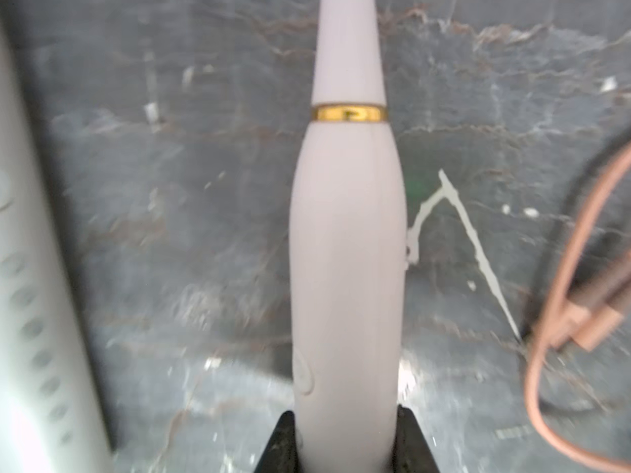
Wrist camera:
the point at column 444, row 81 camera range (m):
0.085
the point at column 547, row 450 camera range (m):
0.111
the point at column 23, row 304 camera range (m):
0.087
